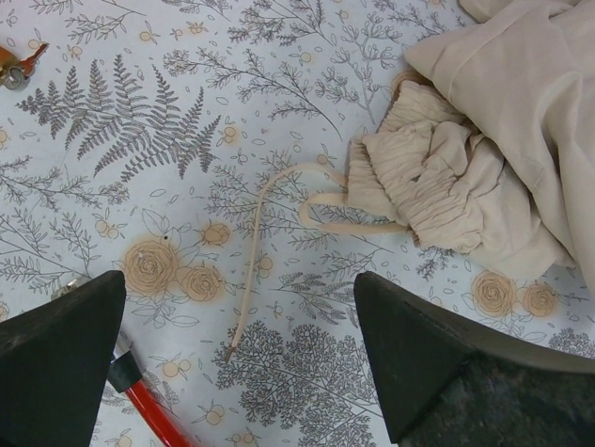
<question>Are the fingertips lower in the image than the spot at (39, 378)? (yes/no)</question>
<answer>no</answer>
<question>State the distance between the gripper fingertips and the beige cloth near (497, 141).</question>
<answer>approx. 8.8 inches</answer>
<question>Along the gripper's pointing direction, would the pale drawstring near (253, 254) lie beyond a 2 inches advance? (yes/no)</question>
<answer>yes</answer>
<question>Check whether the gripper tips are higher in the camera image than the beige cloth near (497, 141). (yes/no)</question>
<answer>no</answer>
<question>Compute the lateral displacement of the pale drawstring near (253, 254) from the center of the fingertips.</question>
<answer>0.4 inches to the right</answer>
